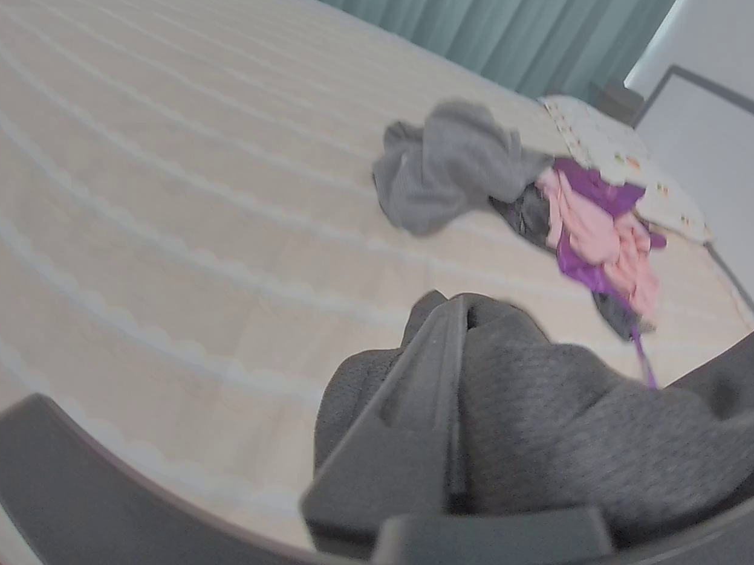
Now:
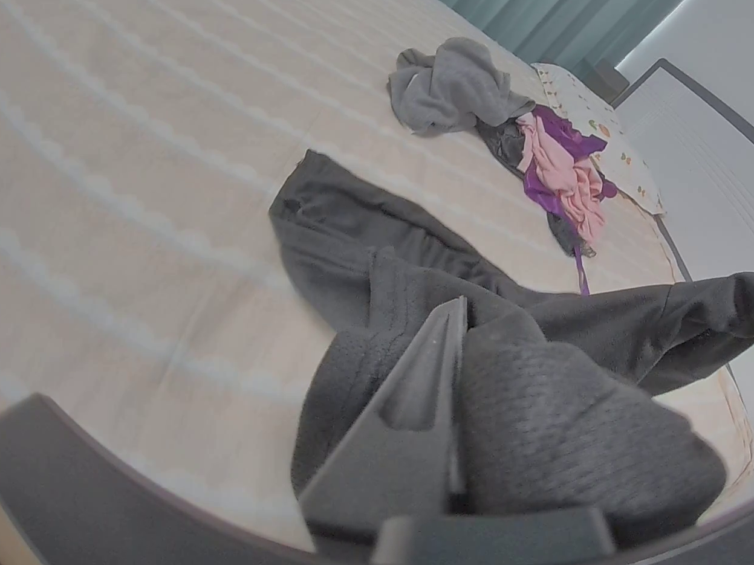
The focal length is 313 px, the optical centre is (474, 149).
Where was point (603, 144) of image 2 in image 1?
[641, 191]
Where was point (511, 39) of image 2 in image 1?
[512, 76]
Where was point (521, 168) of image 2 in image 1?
[551, 242]
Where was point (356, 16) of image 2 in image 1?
[332, 91]
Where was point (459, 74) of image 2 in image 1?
[456, 149]
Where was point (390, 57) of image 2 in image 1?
[375, 135]
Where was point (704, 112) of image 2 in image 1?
[733, 116]
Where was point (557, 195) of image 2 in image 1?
[600, 266]
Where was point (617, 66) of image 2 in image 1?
[626, 82]
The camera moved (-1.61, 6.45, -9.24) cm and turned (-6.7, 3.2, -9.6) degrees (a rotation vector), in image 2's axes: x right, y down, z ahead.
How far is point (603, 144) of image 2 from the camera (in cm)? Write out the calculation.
Match in image 1: (641, 191)
Lens distortion: too large to triangulate
Depth ≈ 58.5 cm
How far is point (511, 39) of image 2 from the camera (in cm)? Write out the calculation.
Match in image 1: (512, 76)
Lens distortion: small
Without the rotation = (512, 76) rotated by (6.7, -3.2, 9.6) degrees = (510, 43)
Shift in y = 43 - 39 = 4 px, too small to triangulate
Depth ≈ 163.6 cm
